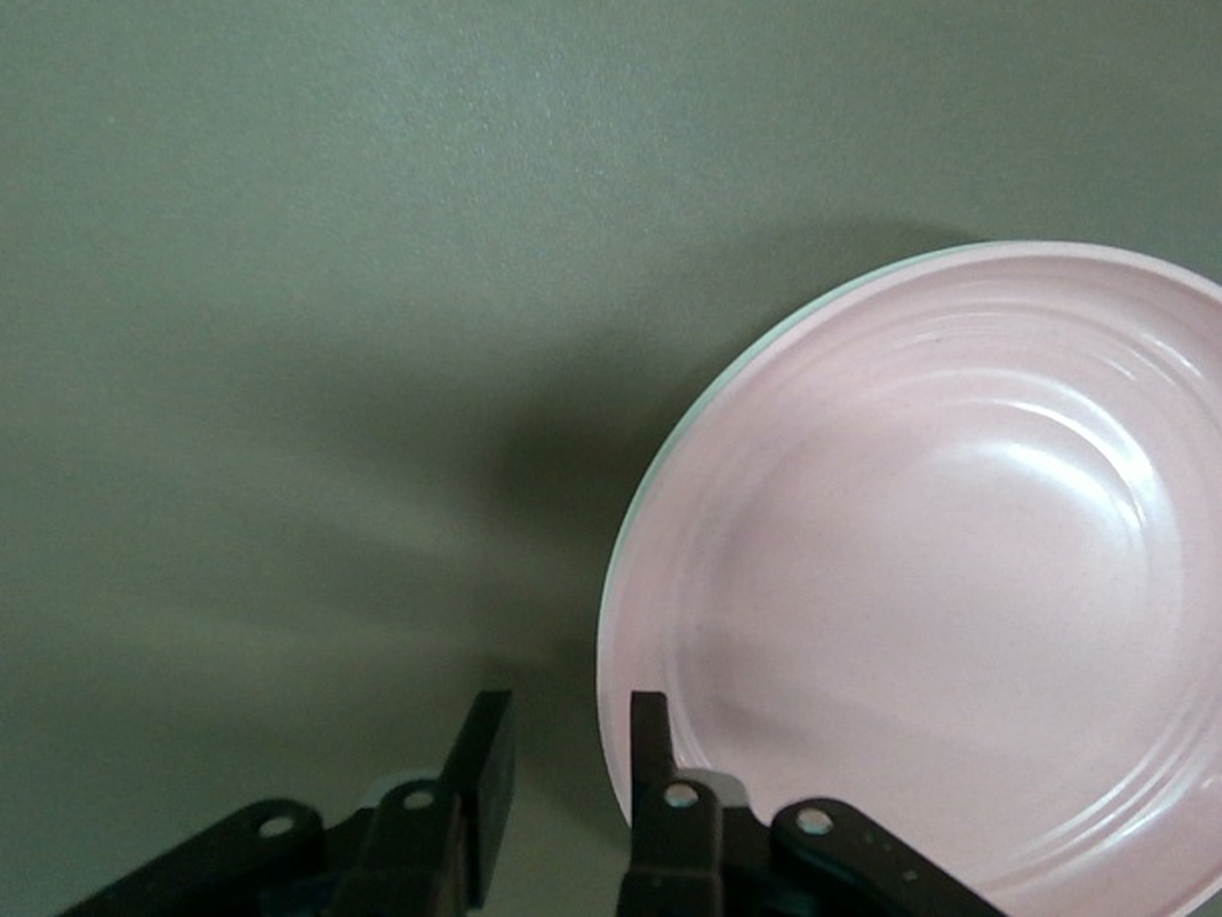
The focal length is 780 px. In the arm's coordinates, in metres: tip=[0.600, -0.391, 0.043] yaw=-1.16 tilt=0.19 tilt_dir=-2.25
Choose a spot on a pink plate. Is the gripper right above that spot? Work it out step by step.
Pink plate: at (930, 580)
Going straight down, the gripper lands at: (564, 630)
Gap right in the picture ≈ 0.099 m
Gap up in the picture ≈ 0.011 m
Picture right, in the arm's axes = (cos(yaw), sin(yaw)) = (cos(-1.16), sin(-1.16)) = (0.399, -0.917)
Picture up, in the arm's axes = (-sin(yaw), cos(yaw)) = (0.917, 0.399)
Move = gap right × picture right + gap up × picture up = 0.099 × (0.399, -0.917) + 0.011 × (0.917, 0.399) = (0.050, -0.086) m
New position = tip + move = (0.600, -0.391) + (0.050, -0.086) = (0.650, -0.477) m
Length of the move = √(0.050² + (-0.086)²) = 0.099 m
Lined up (within 0.02 m)? 0.099 ≥ 0.02, so no
